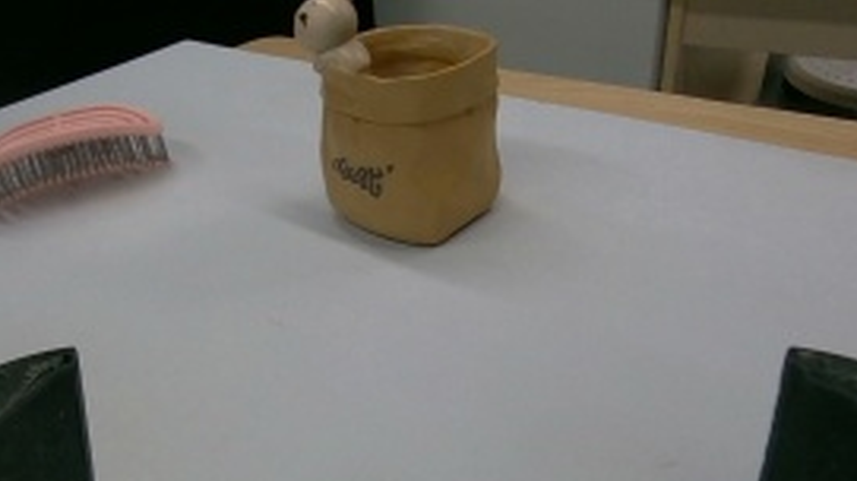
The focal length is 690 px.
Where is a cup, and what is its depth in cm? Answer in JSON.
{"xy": [412, 134], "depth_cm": 27.9}
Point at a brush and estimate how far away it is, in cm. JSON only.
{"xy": [1, 162], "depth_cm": 39.9}
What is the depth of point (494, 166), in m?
0.32
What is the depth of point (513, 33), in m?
1.54
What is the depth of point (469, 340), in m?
0.26
